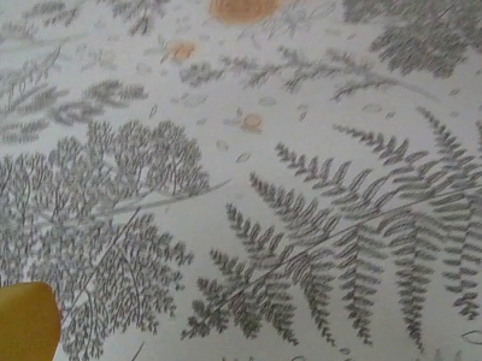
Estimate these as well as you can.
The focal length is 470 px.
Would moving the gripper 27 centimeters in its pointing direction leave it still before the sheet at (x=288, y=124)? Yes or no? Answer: no
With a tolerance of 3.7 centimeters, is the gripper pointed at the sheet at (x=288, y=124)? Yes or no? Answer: yes
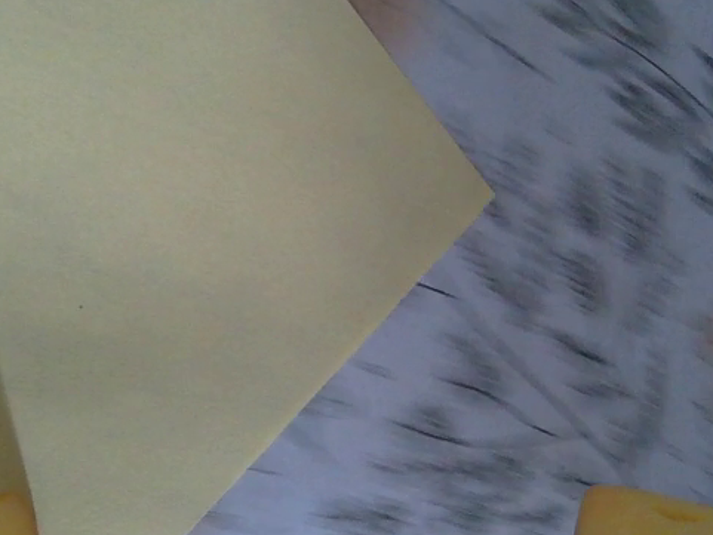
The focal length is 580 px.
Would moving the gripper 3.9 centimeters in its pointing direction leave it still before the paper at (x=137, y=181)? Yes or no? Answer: no
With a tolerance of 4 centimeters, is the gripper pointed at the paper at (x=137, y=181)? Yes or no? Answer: no
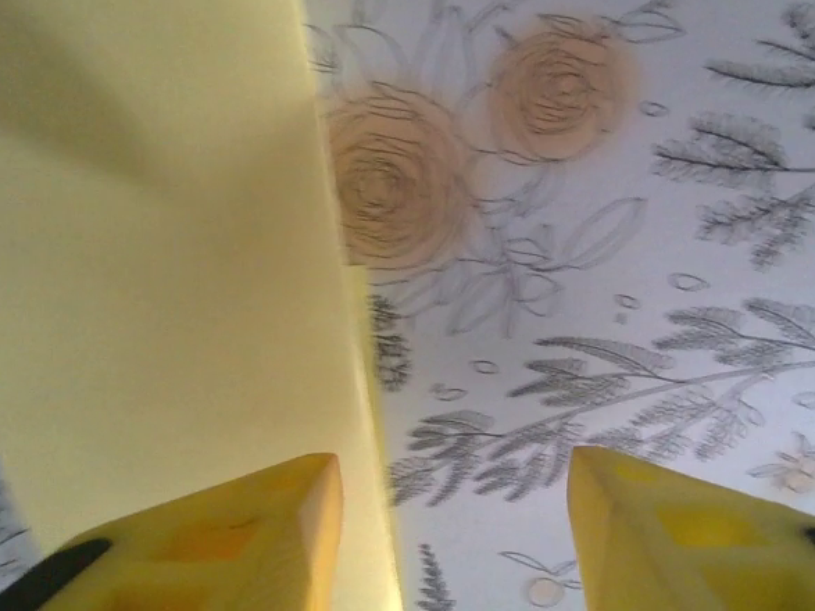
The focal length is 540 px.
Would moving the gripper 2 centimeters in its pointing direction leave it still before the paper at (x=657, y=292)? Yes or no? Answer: yes
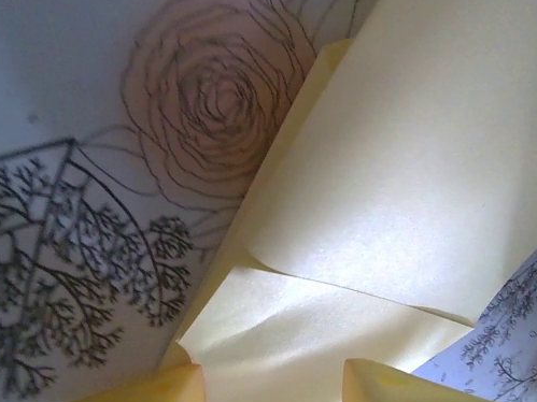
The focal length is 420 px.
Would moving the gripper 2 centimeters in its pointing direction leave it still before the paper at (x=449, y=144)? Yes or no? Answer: yes
